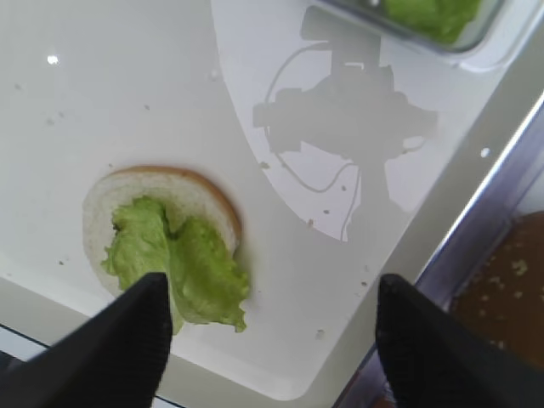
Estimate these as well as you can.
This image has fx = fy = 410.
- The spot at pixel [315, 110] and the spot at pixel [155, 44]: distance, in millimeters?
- About 81 millimeters.
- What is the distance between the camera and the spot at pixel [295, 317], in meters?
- 0.239 meters or so.
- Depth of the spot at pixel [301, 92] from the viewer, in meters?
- Roughly 0.192 meters.
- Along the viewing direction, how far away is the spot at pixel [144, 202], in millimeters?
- Close to 210 millimeters.
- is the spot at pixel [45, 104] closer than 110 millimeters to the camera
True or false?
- False.
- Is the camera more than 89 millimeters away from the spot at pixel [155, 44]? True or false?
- True.
